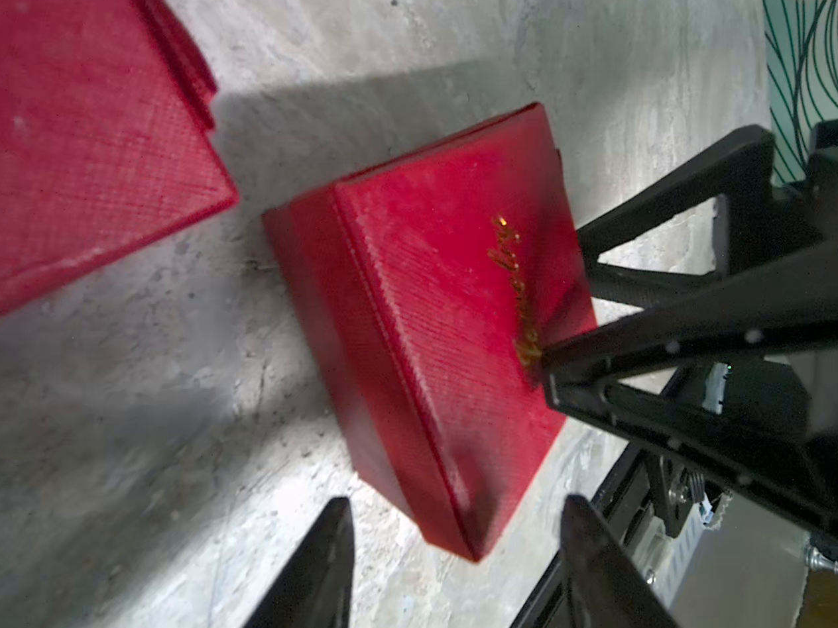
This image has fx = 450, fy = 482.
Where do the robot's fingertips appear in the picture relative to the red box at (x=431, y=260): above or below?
Below
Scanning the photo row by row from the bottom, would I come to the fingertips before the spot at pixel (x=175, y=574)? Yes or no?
No
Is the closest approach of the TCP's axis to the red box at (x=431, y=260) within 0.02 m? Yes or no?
No
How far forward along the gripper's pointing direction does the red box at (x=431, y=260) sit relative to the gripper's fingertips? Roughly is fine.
Approx. 3 cm
